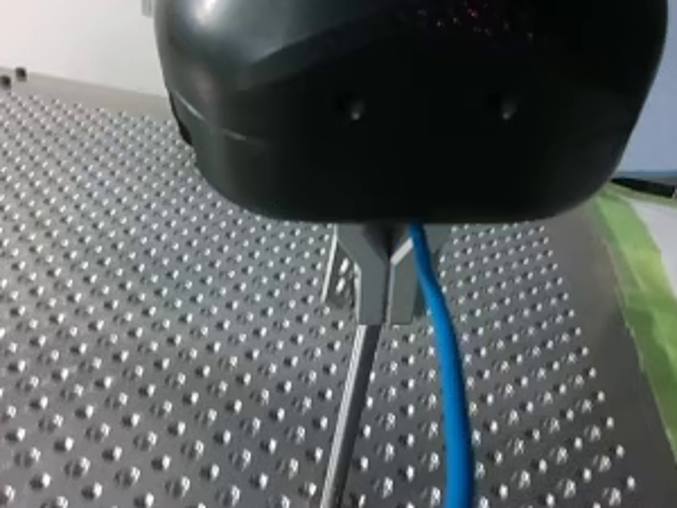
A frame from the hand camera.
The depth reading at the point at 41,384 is 30.3 cm.
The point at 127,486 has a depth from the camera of 26.1 cm.
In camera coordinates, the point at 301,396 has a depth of 32.1 cm.
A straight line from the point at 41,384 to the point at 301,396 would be 11.6 cm long.
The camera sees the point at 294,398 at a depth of 31.9 cm.
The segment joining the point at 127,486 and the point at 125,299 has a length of 12.9 cm.
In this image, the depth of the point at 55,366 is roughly 31.4 cm.
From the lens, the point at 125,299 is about 36.8 cm away.
